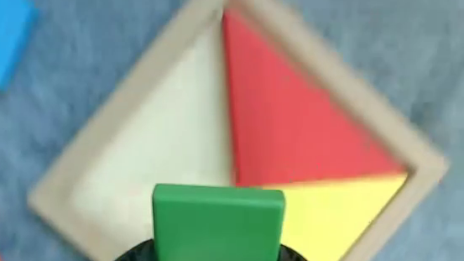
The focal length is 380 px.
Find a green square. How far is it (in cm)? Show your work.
Position in the image: (216, 233)
Edges: (155, 237), (279, 244)
Apparent size = √((279 - 155)² + (244 - 237)²) = 124 px
Real size ≈ 3.5 cm
Depth = focal length × real size / apparent size = 380 × 3.5 / 124 = 10.7 cm
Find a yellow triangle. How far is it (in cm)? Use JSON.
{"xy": [328, 214], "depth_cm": 15.3}
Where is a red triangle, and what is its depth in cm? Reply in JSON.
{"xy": [293, 136], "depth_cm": 15.0}
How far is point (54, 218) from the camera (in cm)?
14.8
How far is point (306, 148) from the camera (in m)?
0.15
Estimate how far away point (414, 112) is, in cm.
16.1
